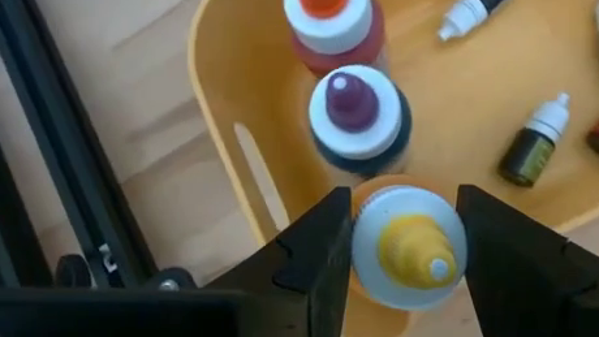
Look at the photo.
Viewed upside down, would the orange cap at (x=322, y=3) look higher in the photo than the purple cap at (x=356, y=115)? no
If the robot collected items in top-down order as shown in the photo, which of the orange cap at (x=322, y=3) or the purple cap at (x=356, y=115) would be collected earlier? the orange cap
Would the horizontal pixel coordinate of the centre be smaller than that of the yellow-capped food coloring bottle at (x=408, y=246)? yes
